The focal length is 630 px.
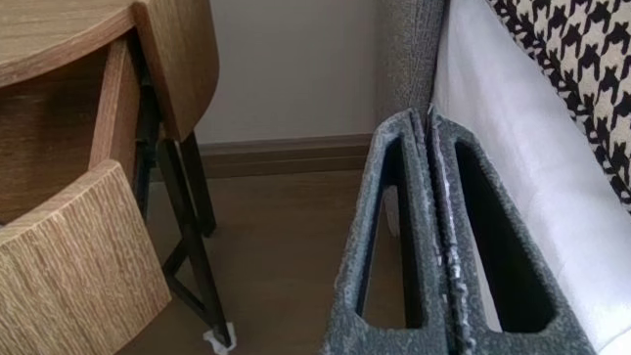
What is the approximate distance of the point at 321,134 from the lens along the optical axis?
1158mm

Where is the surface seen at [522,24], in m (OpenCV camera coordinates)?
(0.136, -0.100, 0.400)

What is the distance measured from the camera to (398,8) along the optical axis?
0.63 m

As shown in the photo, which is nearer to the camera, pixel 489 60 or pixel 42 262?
pixel 42 262

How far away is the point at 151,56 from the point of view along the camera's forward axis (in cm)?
54.8

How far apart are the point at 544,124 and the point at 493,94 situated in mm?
70

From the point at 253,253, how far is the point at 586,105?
80.2 cm

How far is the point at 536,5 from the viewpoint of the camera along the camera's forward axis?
15.19 inches

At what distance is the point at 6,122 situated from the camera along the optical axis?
0.58 meters

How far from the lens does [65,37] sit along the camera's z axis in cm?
49.2

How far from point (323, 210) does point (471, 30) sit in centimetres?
62.0

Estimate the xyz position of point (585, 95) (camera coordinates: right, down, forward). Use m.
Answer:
(0.151, -0.046, 0.339)

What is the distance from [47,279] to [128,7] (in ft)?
0.80

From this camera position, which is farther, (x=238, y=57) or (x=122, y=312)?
(x=238, y=57)

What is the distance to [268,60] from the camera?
102.7cm

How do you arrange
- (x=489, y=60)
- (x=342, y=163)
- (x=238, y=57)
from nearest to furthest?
(x=489, y=60) < (x=238, y=57) < (x=342, y=163)

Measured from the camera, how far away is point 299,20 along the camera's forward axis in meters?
0.97

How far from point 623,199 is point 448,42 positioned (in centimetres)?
33.2

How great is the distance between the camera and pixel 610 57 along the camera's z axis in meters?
0.33

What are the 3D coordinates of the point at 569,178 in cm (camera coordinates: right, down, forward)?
(15.6, 0.0, 37.4)

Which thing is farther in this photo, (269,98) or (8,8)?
(269,98)

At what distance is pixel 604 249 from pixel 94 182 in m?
0.29

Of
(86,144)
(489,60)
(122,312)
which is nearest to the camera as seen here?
(122,312)
